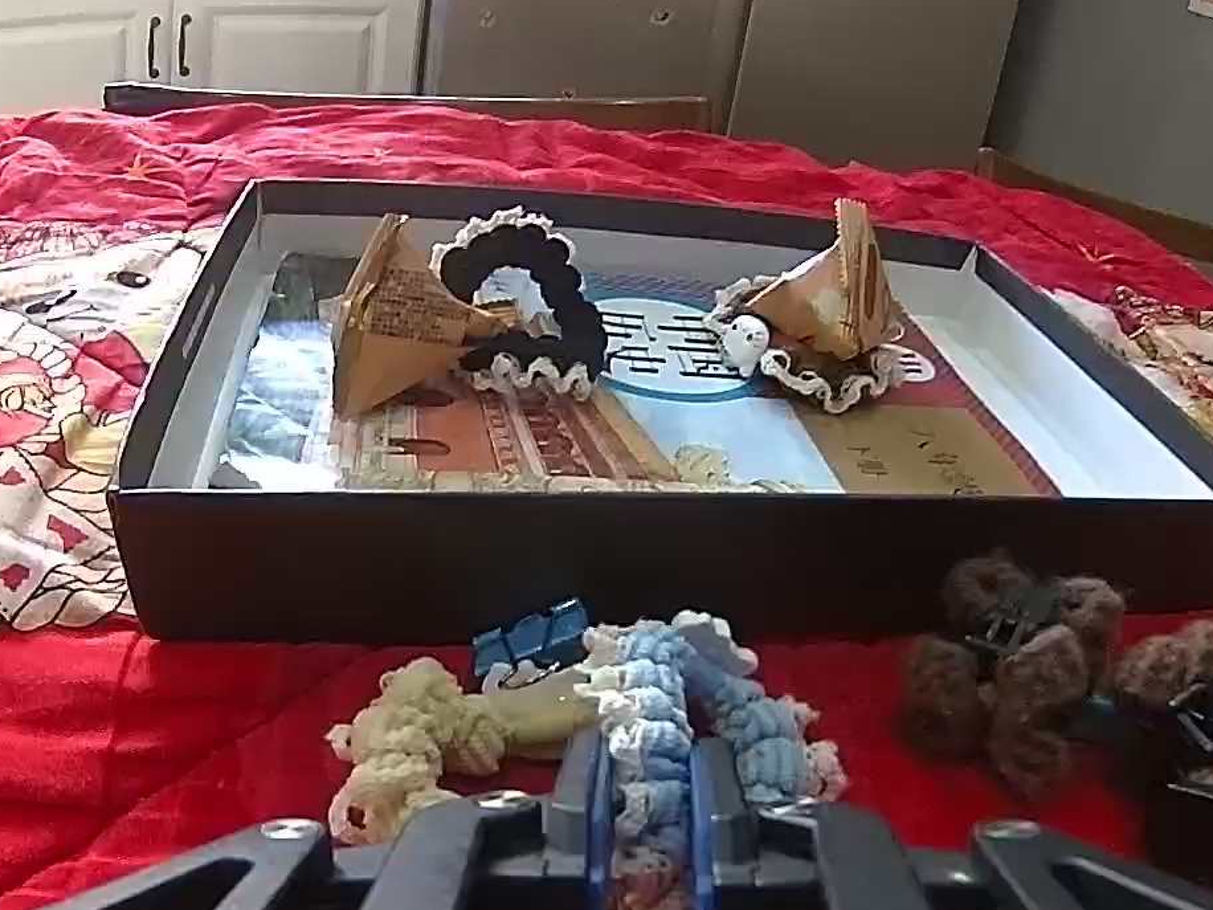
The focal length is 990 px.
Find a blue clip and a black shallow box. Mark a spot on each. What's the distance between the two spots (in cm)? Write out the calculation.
Blue clip: pixel (533, 635), depth ~ 20.9 cm
Black shallow box: pixel (685, 566), depth ~ 22.0 cm
Gap across the image ~ 3.6 cm
Depth gap = 22.0 - 20.9 = 1.1 cm
Total distance = sqrt(gap across the image**2 + depth gap**2) = sqrt(3.6**2 + 1.1**2) = 3.8 cm
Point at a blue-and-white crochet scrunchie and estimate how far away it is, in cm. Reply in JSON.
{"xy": [725, 705], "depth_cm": 17.8}
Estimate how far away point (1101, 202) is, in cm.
84.7
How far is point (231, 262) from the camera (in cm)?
30.8
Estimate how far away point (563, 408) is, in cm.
30.4
